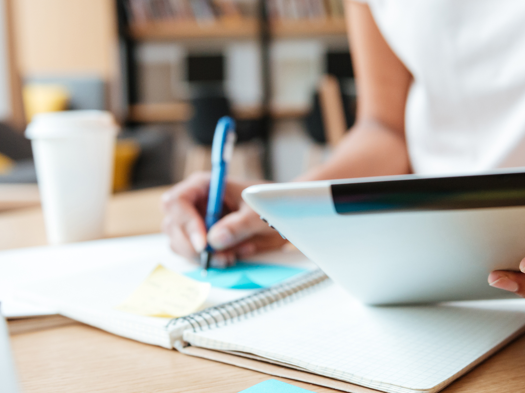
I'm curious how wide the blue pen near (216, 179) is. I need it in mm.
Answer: 10 millimetres
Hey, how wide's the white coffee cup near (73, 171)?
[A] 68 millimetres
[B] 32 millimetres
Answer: [A] 68 millimetres
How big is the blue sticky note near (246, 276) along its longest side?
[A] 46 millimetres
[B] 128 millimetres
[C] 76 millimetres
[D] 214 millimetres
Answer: [C] 76 millimetres
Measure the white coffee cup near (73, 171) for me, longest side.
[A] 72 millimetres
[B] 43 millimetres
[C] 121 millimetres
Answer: [C] 121 millimetres
